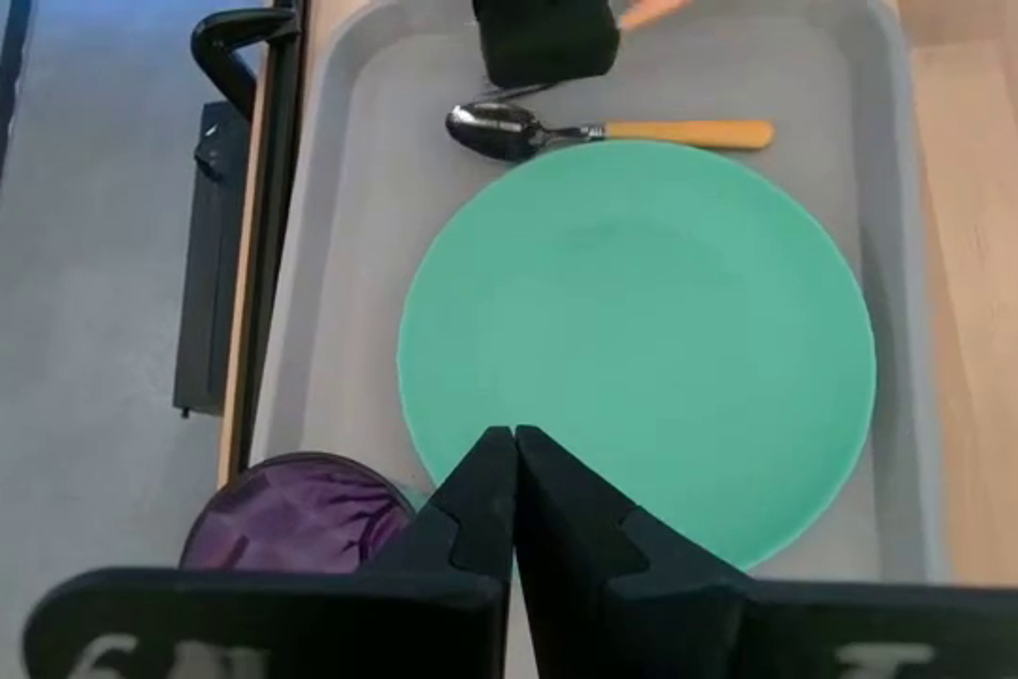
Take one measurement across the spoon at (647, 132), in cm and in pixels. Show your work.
Real span ≈ 19.5 cm
Opposite edges: (449, 132), (773, 132)
Apparent span = 773 - 449 = 324 px
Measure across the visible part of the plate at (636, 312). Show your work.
Real span ≈ 25.0 cm
Opposite edges: (417, 273), (871, 401)
Apparent span = √((871 - 417)² + (401 - 273)²) = 472 px
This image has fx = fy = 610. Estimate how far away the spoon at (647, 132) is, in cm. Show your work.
Distance from the camera = focal length × real span / apparent span = 610 × 19.5 / 324 = 36.7 cm
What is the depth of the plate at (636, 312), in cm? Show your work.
Distance from the camera = focal length × real span / apparent span = 610 × 25.0 / 472 = 32.3 cm
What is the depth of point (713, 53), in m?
0.382
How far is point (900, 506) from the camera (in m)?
0.299
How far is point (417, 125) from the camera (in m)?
0.410
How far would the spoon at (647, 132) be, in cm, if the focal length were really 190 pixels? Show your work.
Distance from the camera = focal length × real span / apparent span = 190 × 19.5 / 324 = 11.4 cm
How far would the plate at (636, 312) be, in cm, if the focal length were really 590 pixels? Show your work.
Distance from the camera = focal length × real span / apparent span = 590 × 25.0 / 472 = 31.2 cm
